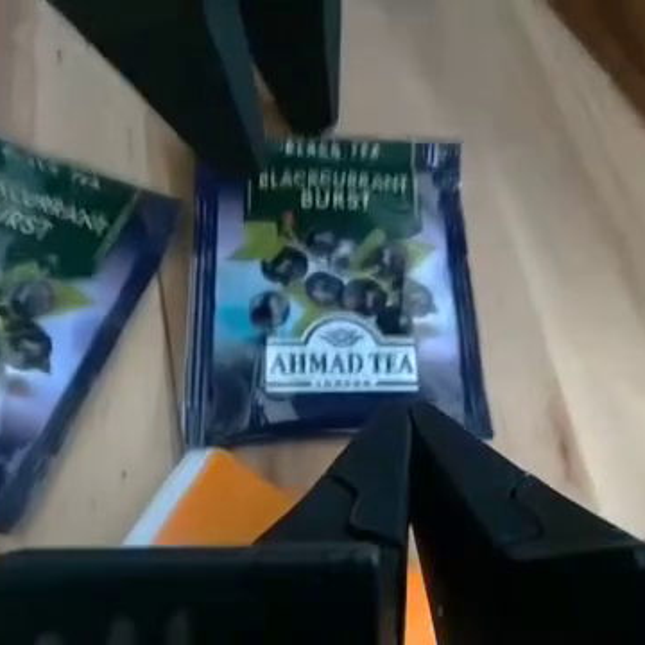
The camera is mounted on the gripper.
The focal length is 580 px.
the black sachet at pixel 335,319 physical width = 6 cm
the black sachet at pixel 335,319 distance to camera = 13 cm
